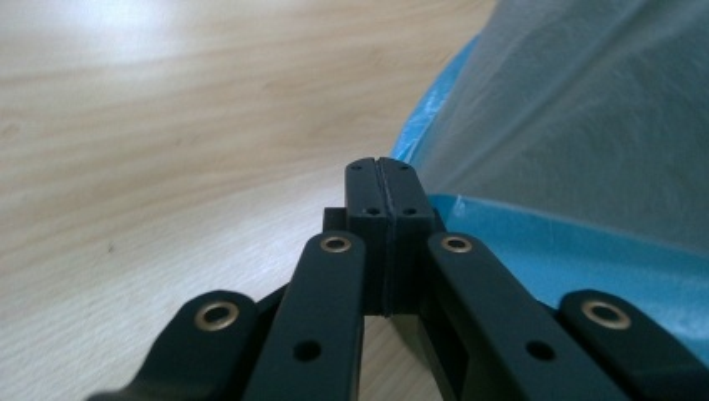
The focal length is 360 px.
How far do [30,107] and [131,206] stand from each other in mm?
86

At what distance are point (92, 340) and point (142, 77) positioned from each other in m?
0.173

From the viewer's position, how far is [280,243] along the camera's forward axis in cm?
22.3

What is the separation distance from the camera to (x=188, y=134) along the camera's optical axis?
239mm

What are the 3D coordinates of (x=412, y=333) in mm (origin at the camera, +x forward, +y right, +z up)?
(214, 34, -78)

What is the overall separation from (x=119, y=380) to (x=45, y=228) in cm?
8.6

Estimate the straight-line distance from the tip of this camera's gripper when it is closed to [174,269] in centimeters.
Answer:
13.8

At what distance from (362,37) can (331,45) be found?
0.044 metres

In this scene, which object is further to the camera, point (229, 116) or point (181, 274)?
point (229, 116)

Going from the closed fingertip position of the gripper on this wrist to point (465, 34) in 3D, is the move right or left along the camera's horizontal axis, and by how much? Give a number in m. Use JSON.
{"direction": "right", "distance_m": 0.139}

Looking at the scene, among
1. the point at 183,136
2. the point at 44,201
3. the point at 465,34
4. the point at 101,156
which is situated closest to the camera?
the point at 44,201

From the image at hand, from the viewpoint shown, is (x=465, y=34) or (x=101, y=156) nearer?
(x=101, y=156)

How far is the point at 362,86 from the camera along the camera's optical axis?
333mm

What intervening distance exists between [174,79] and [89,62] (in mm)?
52

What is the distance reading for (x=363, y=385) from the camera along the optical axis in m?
0.198

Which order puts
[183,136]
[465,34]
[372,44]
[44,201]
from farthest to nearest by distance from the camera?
[465,34], [372,44], [183,136], [44,201]

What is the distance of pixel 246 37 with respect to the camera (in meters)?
0.309

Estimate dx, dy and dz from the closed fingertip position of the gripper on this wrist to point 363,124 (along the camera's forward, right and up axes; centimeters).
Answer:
(19.9, 0.3, 6.0)

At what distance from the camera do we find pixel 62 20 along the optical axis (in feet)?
0.816

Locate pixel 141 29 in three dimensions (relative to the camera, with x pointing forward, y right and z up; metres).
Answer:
(0.271, -0.160, 0.129)

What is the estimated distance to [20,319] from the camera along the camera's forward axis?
15.9 centimetres

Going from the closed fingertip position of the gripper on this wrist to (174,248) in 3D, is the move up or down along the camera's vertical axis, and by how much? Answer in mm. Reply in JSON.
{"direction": "down", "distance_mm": 31}

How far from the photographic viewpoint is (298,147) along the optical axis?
10.54 inches

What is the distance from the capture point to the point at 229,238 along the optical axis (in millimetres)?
213

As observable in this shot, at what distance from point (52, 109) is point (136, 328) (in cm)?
14.4

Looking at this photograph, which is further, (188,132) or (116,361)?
(188,132)

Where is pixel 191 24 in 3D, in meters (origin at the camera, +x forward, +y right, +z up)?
(0.293, -0.132, 0.143)
